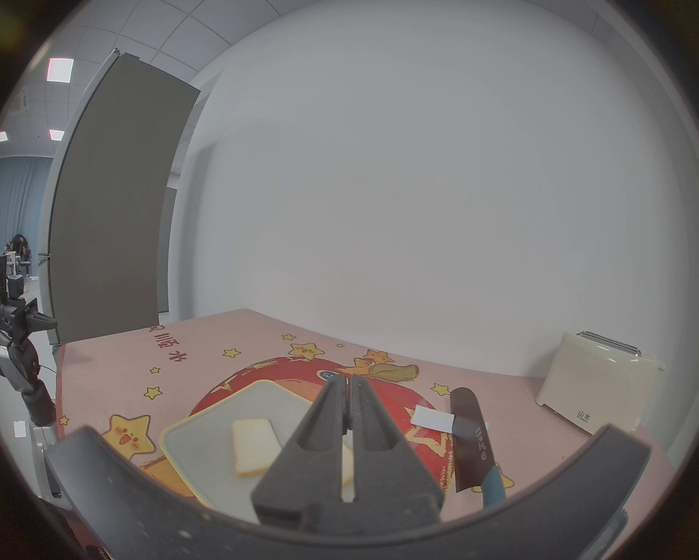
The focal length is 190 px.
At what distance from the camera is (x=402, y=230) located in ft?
1.518

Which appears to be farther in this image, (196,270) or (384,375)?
(196,270)

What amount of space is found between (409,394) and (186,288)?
4.172 feet

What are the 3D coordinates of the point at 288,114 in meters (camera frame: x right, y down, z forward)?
(-0.250, -0.678, 0.592)

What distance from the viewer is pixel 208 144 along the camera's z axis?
0.829 m

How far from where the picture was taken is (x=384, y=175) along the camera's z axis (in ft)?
1.550

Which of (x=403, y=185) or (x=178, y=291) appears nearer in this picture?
(x=403, y=185)

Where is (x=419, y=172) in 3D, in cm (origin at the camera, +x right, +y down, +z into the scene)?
(18.2, -28.2, 43.7)

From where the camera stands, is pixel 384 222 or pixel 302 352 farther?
pixel 384 222

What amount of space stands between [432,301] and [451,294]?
5.1 cm

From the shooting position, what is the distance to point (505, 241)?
365mm

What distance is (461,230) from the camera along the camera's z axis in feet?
1.331

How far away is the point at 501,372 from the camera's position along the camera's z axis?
1.219 feet

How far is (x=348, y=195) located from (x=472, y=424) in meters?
0.567

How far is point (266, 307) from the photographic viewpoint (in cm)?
65.1

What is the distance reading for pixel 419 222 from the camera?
44.5 centimetres

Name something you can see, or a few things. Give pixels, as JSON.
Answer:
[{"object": "lit ceiling panel", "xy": [59, 71]}]

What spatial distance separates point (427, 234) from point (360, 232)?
0.176 metres
